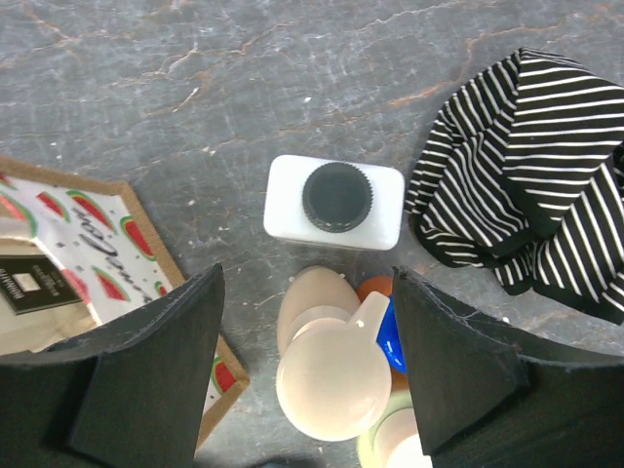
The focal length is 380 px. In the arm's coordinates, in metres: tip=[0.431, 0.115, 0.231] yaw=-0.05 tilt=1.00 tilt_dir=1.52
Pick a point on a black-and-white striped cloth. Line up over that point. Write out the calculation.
Black-and-white striped cloth: at (536, 166)
Where the gripper would land: (308, 278)
Gap right in the image ≈ 0.176 m
Gap up in the image ≈ 0.086 m
Image right, in the arm's axes = (cos(yaw), sin(yaw)) = (cos(-0.05), sin(-0.05)) = (0.999, -0.050)
Image up, in the arm's axes = (-sin(yaw), cos(yaw)) = (0.050, 0.999)
Move = gap right × image right + gap up × image up = 0.176 × (0.999, -0.050) + 0.086 × (0.050, 0.999) = (0.180, 0.077) m
Target = tip + move = (0.431, 0.115) + (0.180, 0.077) = (0.611, 0.192) m
Length of the move = √(0.180² + 0.077²) = 0.196 m
Lined up before the move (within 0.02 m)? 0.196 ≥ 0.02, so no
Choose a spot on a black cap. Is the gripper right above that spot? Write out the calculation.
Black cap: at (334, 202)
Where the gripper would land: (308, 278)
Gap right in the image ≈ 0.013 m
Gap up in the image ≈ 0.038 m
Image right, in the arm's axes = (cos(yaw), sin(yaw)) = (cos(-0.05), sin(-0.05)) = (0.999, -0.050)
Image up, in the arm's axes = (-sin(yaw), cos(yaw)) = (0.050, 0.999)
Move = gap right × image right + gap up × image up = 0.013 × (0.999, -0.050) + 0.038 × (0.050, 0.999) = (0.015, 0.037) m
Target = tip + move = (0.431, 0.115) + (0.015, 0.037) = (0.446, 0.152) m
Length of the move = √(0.015² + 0.037²) = 0.040 m
Lined up (within 0.02 m)? 0.040 ≥ 0.02, so no
